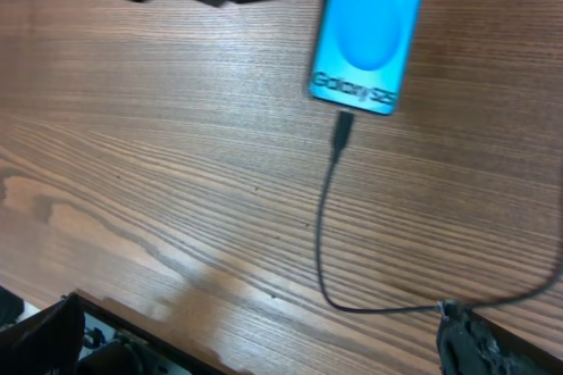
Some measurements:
Forward distance along the gripper's pointing direction, fingertips to the phone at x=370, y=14 (centimetres)? Answer: 17.0
What planar move lines the claw up with the phone, no forward motion (centimetres)? Count right and up as positive. Answer: (6.4, 7.3)
